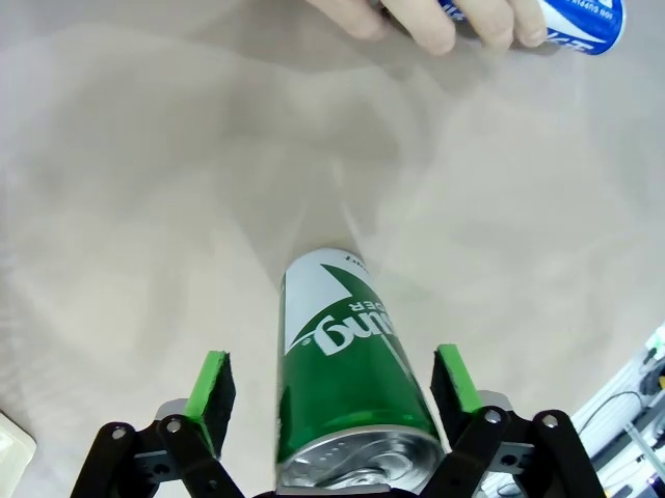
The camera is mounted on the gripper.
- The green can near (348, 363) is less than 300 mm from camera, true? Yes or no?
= yes
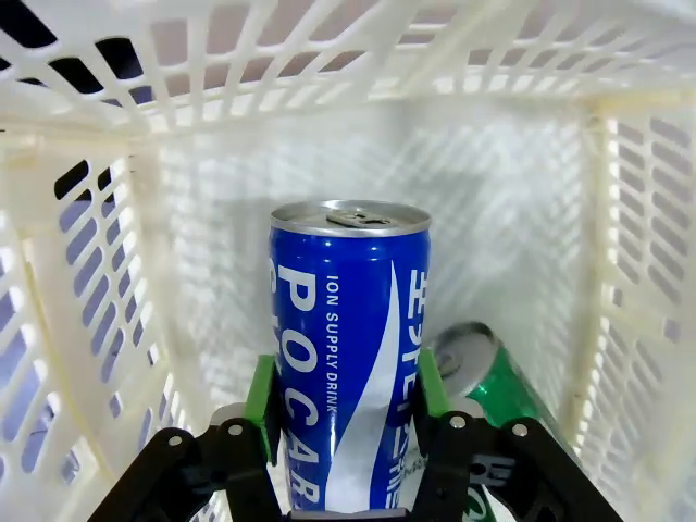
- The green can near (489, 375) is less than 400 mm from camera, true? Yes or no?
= yes
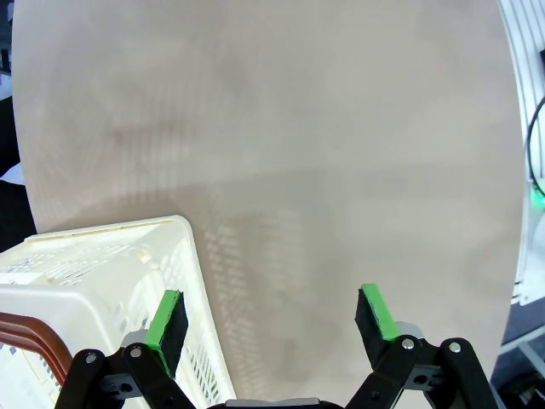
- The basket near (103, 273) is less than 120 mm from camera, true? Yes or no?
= no
